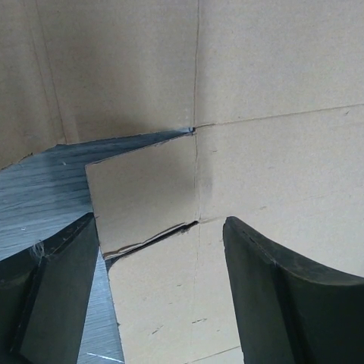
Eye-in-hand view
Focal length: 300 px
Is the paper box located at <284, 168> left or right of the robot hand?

The paper box located at <284, 168> lies to the gripper's right.

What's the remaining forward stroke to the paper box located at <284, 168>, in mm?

The fingertips would draw even with the paper box located at <284, 168> after a forward move of 37 millimetres.

